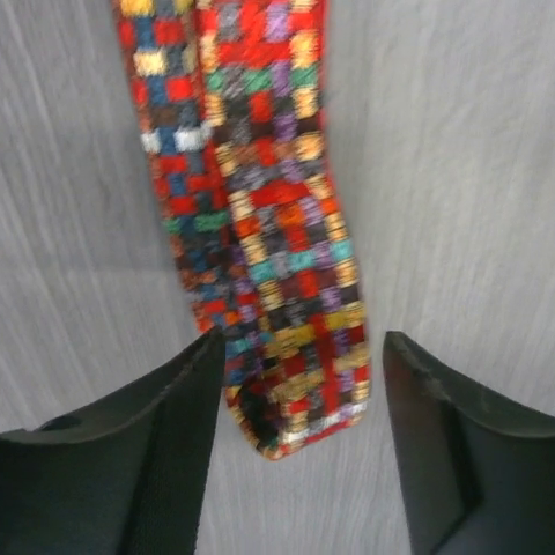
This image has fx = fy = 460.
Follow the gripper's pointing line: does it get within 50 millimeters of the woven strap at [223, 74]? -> no
